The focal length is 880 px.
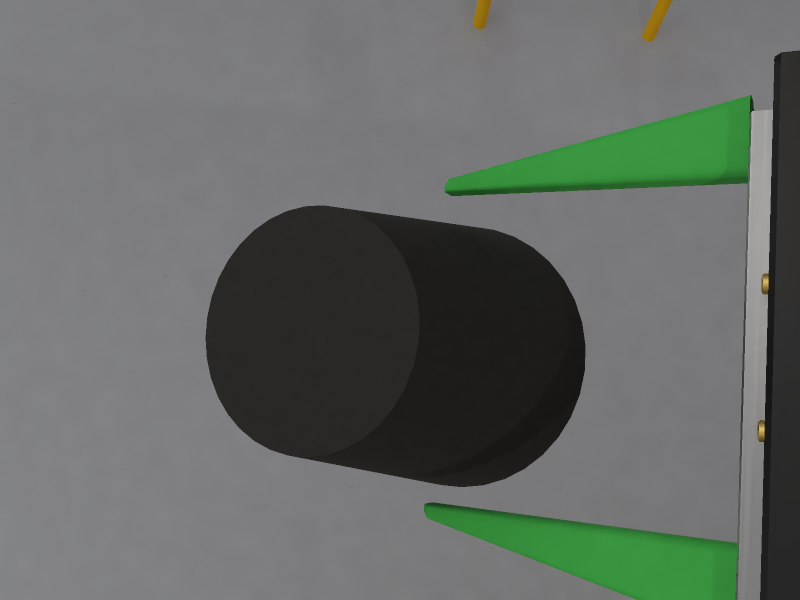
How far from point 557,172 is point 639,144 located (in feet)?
0.074

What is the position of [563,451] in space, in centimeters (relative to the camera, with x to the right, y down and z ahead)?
(26.9, 24.9, 144.9)

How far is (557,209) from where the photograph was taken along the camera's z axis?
1692 mm

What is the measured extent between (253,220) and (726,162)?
1436 mm

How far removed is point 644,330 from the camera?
1579mm

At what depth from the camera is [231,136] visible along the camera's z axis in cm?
169.6

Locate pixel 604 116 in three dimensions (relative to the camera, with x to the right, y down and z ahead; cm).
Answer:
(42.3, -38.0, 182.3)

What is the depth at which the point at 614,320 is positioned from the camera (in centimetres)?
158.3

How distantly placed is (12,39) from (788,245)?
1.852m

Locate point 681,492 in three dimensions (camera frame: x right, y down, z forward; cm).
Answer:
(45.9, 31.4, 143.5)

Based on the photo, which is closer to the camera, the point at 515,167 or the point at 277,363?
the point at 277,363

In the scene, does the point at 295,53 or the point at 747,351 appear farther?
the point at 295,53

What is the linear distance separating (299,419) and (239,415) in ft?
0.060

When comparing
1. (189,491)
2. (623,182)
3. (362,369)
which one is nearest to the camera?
(362,369)

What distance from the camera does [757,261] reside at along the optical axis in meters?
0.212

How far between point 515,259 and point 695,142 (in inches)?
2.58

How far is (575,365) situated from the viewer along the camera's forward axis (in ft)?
0.904

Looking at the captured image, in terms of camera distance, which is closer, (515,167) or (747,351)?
(747,351)

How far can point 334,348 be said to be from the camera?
8.40 inches

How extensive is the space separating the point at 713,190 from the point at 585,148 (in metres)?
1.635

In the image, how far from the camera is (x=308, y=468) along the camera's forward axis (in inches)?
54.72

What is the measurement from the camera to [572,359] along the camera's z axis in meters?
0.274

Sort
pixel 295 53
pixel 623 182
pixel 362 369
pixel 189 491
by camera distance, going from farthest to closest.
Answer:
pixel 295 53 > pixel 189 491 > pixel 623 182 > pixel 362 369
